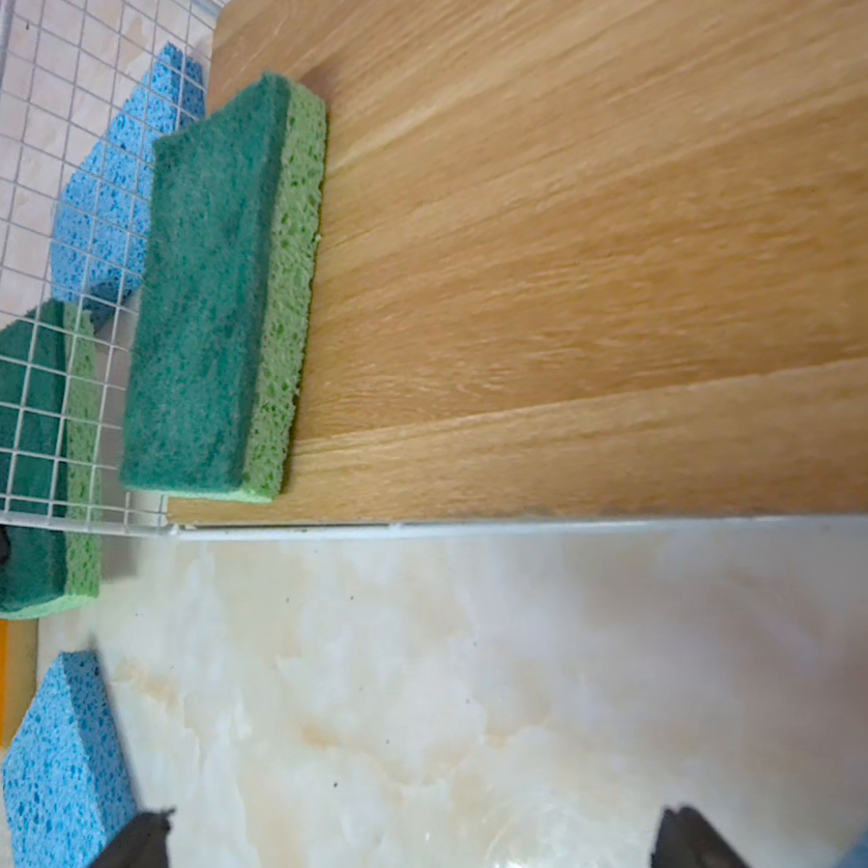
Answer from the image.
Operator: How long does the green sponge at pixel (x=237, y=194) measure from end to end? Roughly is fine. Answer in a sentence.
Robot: It's about 12 centimetres long.
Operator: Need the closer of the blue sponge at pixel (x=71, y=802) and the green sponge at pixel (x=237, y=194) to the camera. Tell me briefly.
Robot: The green sponge, it seems.
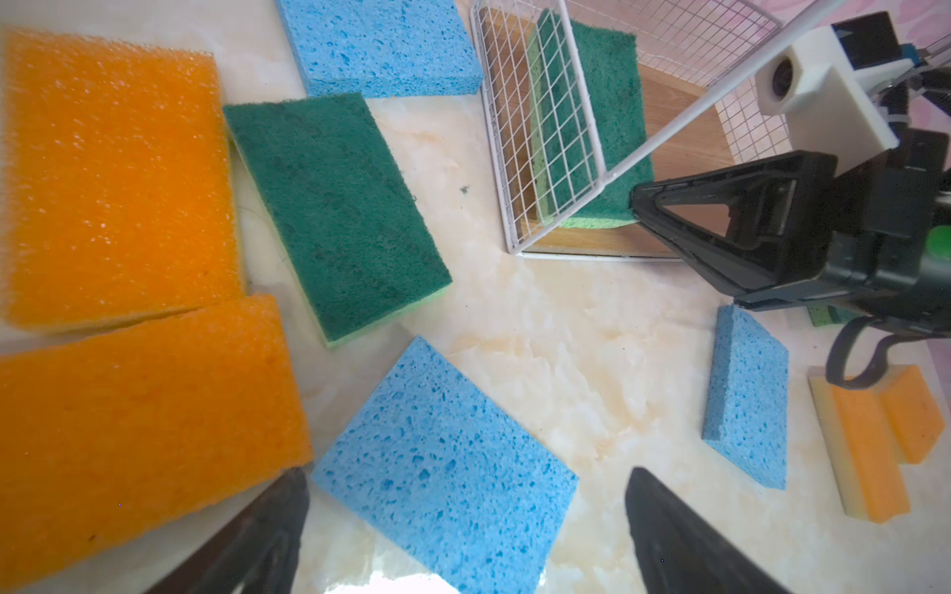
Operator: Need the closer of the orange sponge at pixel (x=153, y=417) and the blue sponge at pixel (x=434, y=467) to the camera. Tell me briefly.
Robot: The orange sponge, it seems.
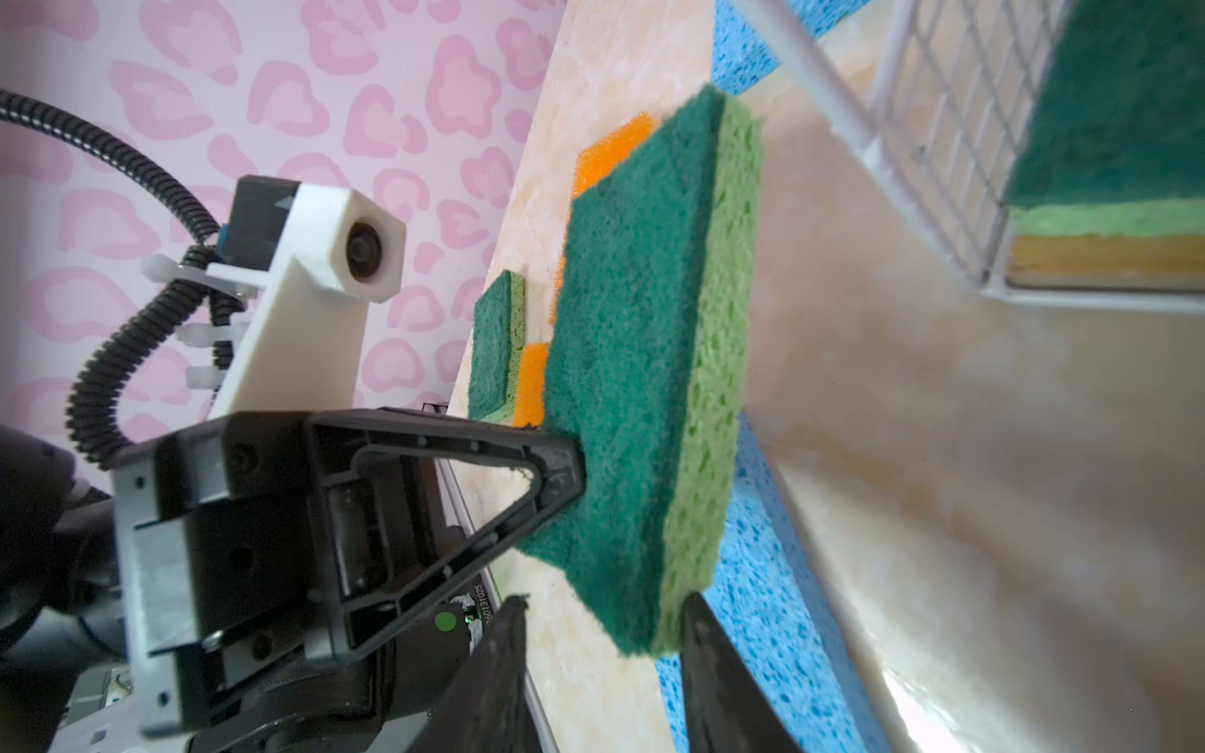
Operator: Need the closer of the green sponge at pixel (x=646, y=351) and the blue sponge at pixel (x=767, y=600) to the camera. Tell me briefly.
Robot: The green sponge, it seems.
